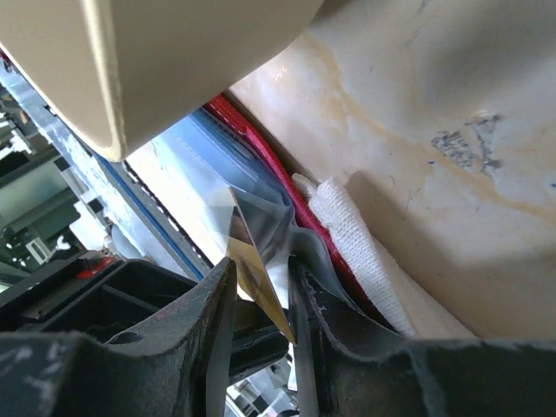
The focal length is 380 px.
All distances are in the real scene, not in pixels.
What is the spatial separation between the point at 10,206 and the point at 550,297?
574.3 cm

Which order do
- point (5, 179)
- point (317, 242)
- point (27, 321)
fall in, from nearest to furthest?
point (317, 242) < point (27, 321) < point (5, 179)

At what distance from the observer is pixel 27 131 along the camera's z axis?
3.29m

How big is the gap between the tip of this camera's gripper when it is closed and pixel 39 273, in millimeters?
98

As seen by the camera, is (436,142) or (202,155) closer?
(436,142)

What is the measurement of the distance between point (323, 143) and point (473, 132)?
0.04 meters

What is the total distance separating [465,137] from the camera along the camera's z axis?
6.2cm

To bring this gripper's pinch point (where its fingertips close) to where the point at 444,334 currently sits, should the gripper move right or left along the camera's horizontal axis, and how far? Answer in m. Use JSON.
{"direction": "right", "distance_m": 0.046}

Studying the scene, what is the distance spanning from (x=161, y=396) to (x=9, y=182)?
18.204ft

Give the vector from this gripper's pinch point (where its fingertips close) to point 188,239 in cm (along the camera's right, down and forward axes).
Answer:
(-7.3, 0.5, 17.8)

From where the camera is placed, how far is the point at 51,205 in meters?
4.88

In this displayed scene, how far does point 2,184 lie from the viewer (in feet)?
14.74

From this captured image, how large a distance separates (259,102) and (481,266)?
0.07 meters

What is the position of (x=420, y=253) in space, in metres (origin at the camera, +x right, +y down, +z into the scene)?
(0.034, 0.011, 0.090)

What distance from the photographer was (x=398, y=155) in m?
0.08

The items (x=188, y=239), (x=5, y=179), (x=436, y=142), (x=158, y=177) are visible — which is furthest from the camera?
(x=5, y=179)

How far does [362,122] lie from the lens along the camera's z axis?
0.08 metres

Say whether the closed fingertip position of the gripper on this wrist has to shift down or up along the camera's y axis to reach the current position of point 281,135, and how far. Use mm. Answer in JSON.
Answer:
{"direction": "up", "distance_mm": 42}

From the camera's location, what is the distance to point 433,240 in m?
0.08

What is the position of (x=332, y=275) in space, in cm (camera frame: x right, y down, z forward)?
(1.6, 2.0, 11.1)

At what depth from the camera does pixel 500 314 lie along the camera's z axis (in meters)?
0.08

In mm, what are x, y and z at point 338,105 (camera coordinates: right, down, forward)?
(13, -22, 79)

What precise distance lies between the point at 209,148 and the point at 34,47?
0.05 metres

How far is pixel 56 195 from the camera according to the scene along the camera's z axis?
489.1 centimetres

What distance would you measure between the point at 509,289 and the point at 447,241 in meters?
0.01

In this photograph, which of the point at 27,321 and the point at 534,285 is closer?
the point at 534,285

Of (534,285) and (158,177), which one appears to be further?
(158,177)
